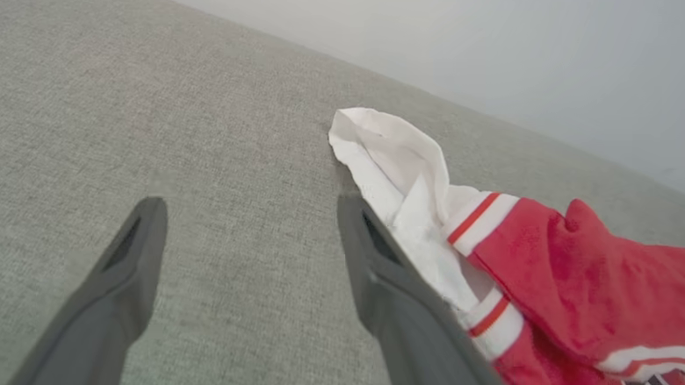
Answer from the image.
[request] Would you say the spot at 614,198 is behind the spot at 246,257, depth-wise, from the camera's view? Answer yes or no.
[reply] Yes.
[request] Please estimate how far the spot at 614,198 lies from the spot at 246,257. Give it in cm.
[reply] 30.0 centimetres.
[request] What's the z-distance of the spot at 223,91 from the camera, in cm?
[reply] 27.2 centimetres.
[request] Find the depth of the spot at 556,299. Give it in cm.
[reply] 20.2 centimetres.
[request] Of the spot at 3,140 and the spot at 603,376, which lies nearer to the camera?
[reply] The spot at 3,140.
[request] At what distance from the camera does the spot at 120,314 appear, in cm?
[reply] 7.1 centimetres.
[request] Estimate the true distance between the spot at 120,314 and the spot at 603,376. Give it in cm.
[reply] 20.8 centimetres.
